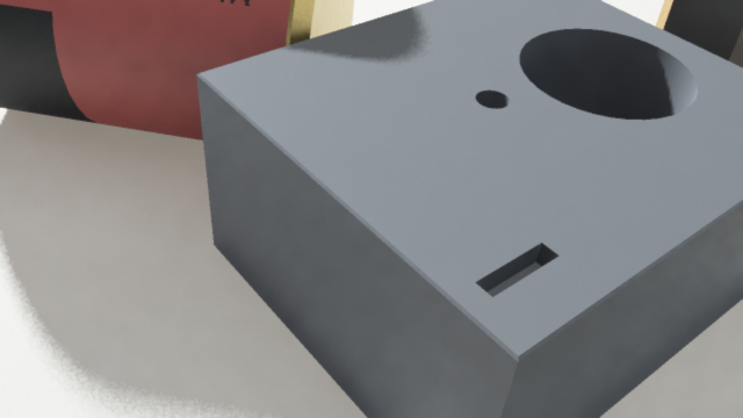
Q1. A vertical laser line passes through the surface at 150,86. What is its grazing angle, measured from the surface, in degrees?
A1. 4

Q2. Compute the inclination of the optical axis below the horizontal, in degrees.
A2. 41

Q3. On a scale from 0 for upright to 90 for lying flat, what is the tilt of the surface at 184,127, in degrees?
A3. 31

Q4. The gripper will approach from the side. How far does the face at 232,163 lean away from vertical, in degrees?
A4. 0

